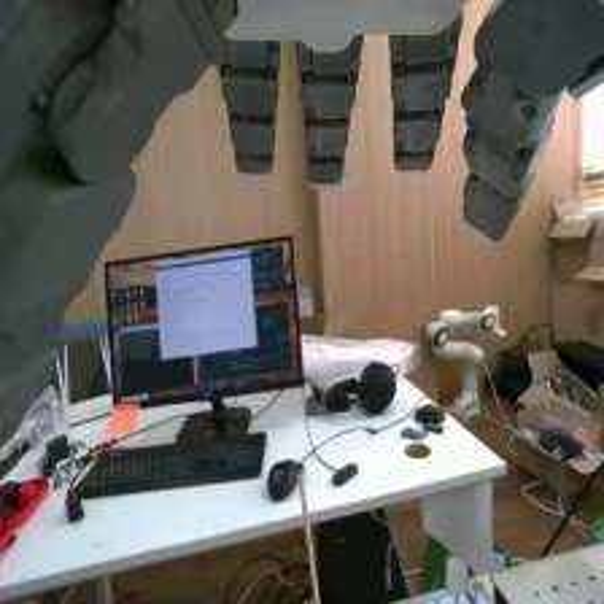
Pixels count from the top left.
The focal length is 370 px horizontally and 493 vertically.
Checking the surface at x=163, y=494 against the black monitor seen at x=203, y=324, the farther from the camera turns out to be the black monitor seen at x=203, y=324.
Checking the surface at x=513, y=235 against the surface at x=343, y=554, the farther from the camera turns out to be the surface at x=513, y=235.
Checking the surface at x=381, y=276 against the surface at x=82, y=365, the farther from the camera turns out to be the surface at x=381, y=276.
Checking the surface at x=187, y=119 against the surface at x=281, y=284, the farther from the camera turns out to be the surface at x=187, y=119.
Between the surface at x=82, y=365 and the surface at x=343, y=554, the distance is 6 feet.
